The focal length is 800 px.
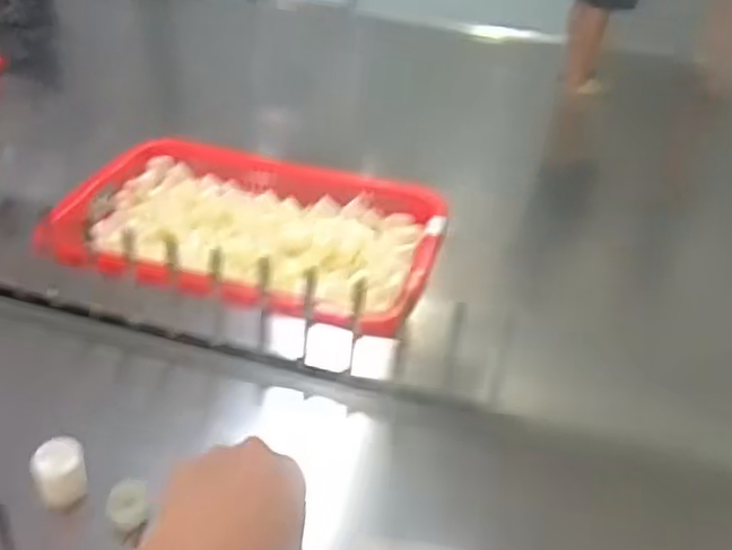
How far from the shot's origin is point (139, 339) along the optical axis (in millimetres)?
936

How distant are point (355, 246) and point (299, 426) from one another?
1.140 ft

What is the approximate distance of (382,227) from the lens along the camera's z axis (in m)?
1.201

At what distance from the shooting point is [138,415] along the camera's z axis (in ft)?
2.900

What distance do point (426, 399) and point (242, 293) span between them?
229mm

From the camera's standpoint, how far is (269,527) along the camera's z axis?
0.400 m

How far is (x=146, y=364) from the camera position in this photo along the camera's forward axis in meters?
0.918

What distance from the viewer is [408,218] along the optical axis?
1205 millimetres

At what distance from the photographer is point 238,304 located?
0.858 metres

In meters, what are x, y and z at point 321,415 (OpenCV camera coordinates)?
(-0.050, 0.156, 0.889)

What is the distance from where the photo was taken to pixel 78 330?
0.938 meters

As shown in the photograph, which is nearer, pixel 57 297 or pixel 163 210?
pixel 57 297

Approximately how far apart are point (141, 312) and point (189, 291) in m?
0.069

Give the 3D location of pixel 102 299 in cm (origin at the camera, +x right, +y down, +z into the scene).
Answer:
(-30.3, 2.9, 89.8)

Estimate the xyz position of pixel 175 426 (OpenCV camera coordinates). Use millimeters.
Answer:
(-210, 166, 870)

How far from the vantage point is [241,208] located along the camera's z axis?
1.226 meters

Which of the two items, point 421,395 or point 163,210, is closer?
point 421,395

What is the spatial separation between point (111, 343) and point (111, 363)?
0.084 feet

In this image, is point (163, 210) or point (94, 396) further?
point (163, 210)

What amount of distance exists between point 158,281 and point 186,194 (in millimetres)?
384

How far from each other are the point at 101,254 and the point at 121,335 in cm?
11.4
